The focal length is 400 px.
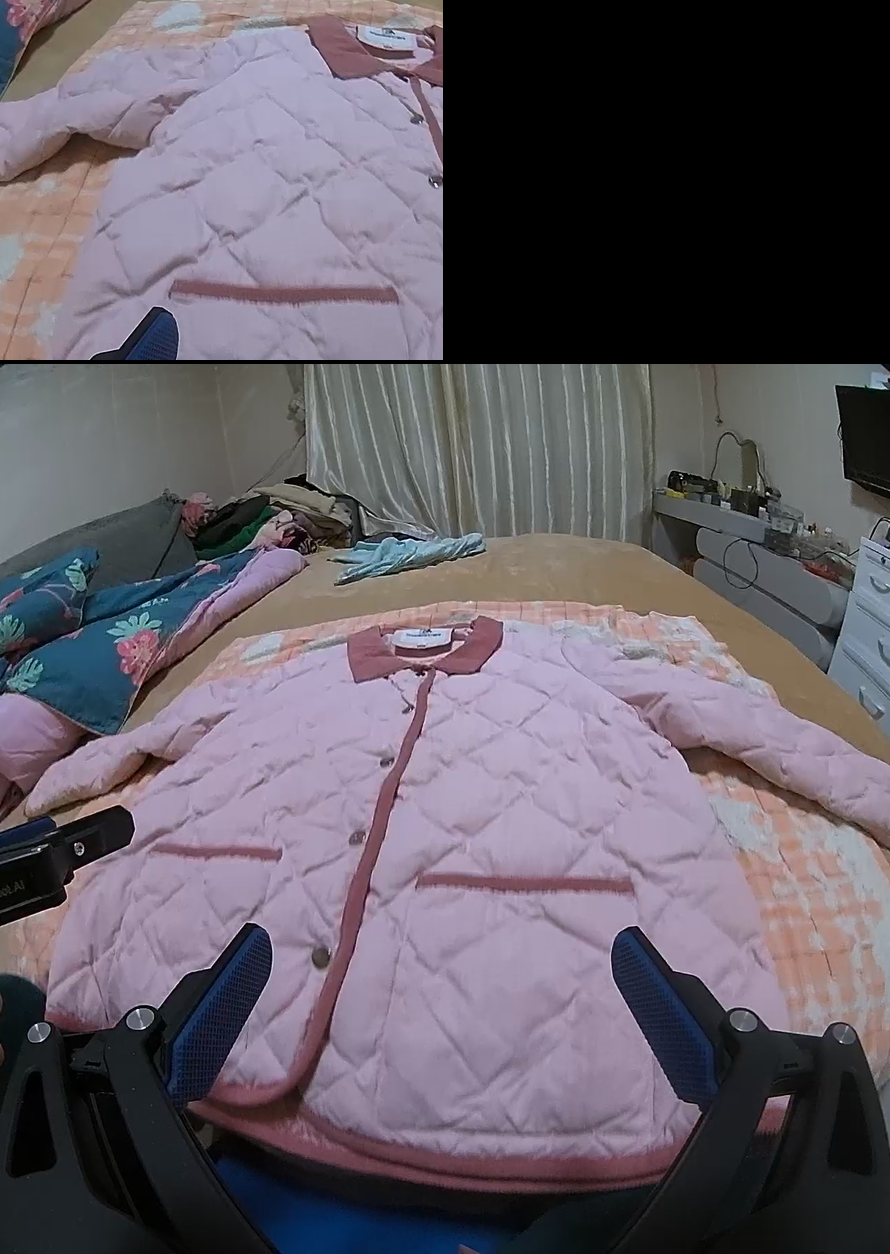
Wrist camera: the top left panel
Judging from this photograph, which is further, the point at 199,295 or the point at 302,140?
the point at 302,140

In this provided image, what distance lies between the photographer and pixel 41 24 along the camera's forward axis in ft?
2.297

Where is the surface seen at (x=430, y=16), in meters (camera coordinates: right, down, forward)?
(0.371, -0.319, 0.640)

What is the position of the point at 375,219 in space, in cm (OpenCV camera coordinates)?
(11.6, 2.9, 28.8)

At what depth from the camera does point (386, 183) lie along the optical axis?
0.320 metres

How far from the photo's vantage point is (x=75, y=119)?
0.402m

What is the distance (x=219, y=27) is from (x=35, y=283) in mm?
502

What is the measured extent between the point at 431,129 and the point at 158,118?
0.290 m

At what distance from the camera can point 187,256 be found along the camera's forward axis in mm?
275

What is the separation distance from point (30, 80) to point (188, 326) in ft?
1.814

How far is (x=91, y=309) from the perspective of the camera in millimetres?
242

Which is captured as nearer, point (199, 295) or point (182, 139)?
point (199, 295)

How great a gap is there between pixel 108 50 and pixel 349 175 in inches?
19.19

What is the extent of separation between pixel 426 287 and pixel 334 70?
0.321m

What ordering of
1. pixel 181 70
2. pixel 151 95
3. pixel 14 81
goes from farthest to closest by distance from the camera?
pixel 14 81, pixel 181 70, pixel 151 95

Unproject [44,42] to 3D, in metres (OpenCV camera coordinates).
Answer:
(-0.370, -0.268, 0.723)

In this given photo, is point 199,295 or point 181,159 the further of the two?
point 181,159

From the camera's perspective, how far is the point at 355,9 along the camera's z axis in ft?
2.225

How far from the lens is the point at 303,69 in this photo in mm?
484

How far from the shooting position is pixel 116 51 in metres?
0.631

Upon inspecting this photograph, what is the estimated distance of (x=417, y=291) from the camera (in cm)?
23.4

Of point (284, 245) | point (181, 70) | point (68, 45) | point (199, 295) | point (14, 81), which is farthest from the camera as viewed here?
point (68, 45)

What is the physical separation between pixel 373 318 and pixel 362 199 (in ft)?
0.366
